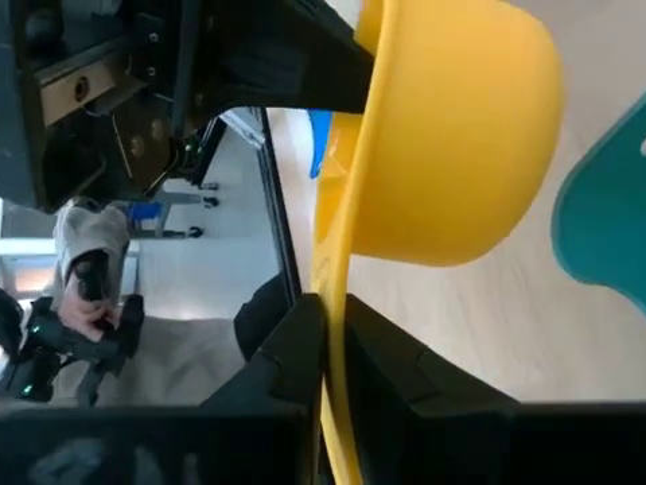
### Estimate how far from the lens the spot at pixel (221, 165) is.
Looks like 2.984 meters.

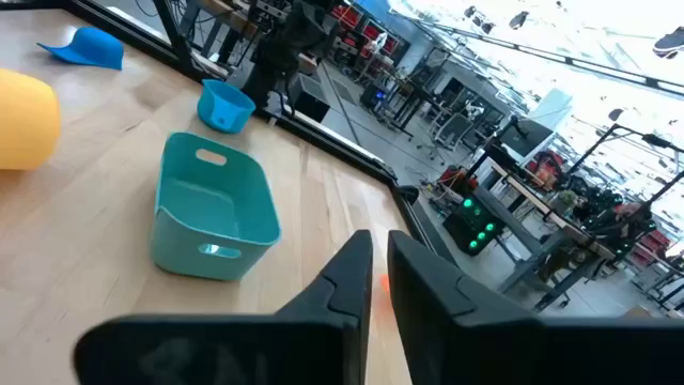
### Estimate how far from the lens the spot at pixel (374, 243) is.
Looks like 0.547 meters.

